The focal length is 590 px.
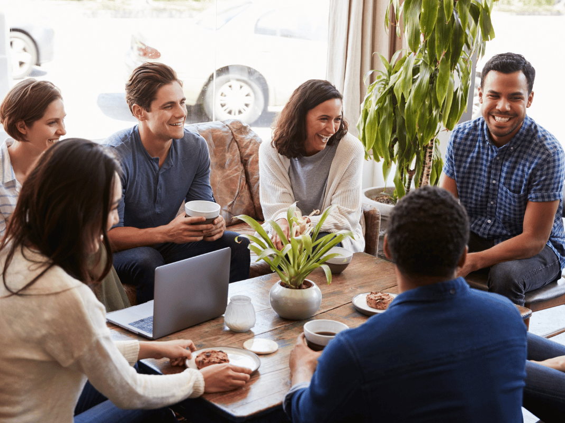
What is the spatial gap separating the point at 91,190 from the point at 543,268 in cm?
192

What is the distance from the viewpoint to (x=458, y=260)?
1.04m

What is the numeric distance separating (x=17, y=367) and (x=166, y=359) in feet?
1.48

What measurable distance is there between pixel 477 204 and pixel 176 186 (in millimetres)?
1352

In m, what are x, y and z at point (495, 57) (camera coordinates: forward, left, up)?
(2.49, -0.91, 0.65)

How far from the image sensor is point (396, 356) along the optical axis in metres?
0.97

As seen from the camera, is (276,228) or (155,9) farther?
(155,9)

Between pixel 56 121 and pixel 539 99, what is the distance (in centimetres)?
320

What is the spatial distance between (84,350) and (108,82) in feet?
8.15

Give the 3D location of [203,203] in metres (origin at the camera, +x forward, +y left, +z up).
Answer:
(2.33, 0.31, 0.03)

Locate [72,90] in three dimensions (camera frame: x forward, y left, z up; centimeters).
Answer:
(320, 114, 66)

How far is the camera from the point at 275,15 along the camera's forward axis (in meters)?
4.05

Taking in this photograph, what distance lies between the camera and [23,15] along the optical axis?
2.93 meters

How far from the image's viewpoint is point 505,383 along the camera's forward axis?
104cm

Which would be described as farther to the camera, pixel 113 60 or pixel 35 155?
pixel 113 60

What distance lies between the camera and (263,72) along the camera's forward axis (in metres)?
4.08

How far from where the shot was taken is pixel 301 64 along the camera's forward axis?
14.0 feet

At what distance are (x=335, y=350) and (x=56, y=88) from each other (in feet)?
5.50

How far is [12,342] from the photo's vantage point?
3.68 feet

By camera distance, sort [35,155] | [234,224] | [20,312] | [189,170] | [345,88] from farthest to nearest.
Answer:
1. [345,88]
2. [234,224]
3. [189,170]
4. [35,155]
5. [20,312]

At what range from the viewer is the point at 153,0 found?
3418 millimetres

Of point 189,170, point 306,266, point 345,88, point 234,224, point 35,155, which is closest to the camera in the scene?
point 306,266

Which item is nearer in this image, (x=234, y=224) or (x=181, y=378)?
(x=181, y=378)
